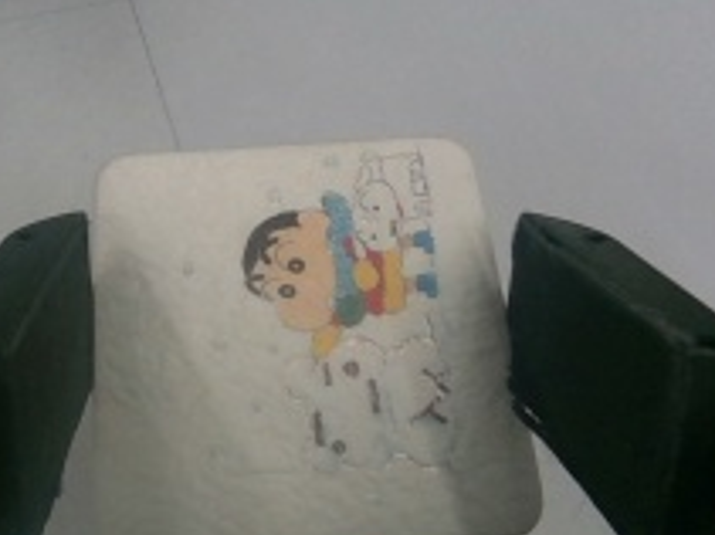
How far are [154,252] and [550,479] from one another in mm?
107

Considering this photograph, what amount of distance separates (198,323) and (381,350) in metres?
0.02

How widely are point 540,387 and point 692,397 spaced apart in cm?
2.0

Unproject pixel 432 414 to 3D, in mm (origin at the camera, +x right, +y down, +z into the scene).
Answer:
(8, 17, 88)

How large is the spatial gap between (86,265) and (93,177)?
0.334 ft

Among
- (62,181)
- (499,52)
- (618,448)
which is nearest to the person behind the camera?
(618,448)

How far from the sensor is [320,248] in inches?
3.65

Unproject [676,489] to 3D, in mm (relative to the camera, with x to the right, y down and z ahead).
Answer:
(28, 20, 72)

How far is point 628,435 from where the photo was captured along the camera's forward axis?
7.6cm

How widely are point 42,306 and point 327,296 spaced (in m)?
0.03

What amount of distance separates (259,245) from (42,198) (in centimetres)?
10.9

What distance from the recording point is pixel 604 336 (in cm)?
7.9

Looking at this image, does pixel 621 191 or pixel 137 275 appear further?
pixel 621 191

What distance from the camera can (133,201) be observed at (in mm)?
92

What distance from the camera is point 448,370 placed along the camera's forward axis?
9.0cm

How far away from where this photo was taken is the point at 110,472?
0.08 m

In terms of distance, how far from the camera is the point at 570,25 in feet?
0.77

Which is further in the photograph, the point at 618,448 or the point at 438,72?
the point at 438,72

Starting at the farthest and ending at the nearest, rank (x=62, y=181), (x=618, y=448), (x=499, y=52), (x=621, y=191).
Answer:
(x=499, y=52), (x=621, y=191), (x=62, y=181), (x=618, y=448)

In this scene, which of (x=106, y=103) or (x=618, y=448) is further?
(x=106, y=103)

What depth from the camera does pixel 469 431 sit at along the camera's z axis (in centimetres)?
8.8

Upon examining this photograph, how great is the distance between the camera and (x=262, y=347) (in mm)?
88

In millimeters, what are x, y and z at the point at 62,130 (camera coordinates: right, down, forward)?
(-79, -37, 188)
